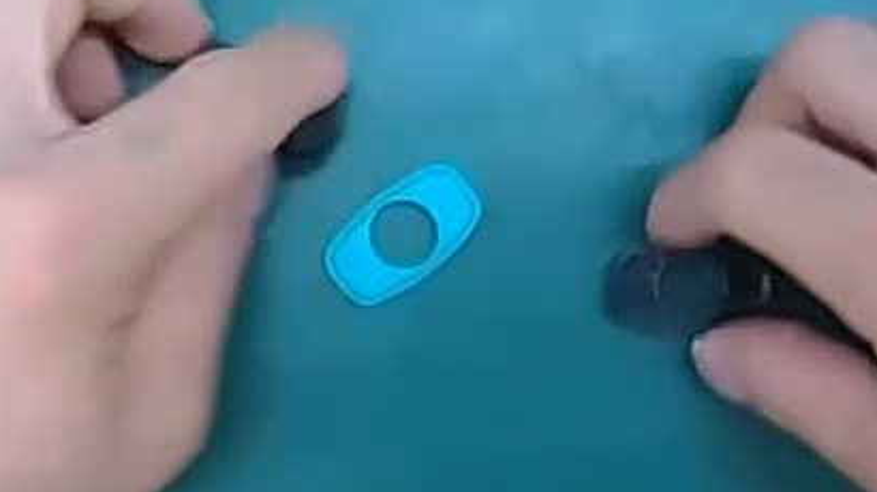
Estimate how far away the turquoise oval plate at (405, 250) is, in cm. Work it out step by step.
Endpoints: (338, 289), (470, 182)
Actual size: about 3.4 cm
Apparent size = sqrt((470 - 338)^2 + (289 - 182)^2) = 170 px
Focal length: about 1300 px
Distance = focal length * actual size / apparent size = 1300 * 3.4 / 170 = 26.0 cm
